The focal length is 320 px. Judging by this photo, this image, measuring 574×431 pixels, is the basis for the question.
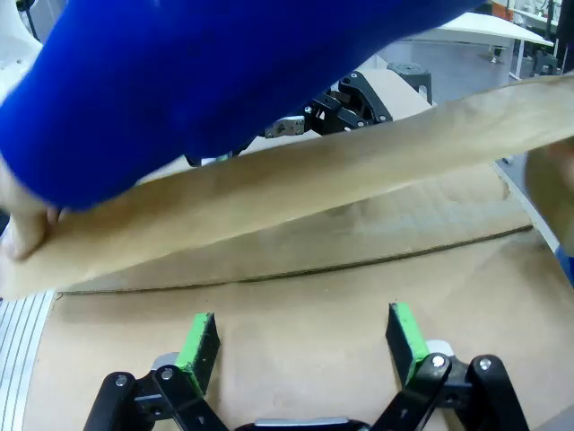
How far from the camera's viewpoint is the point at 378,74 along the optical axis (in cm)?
66.8
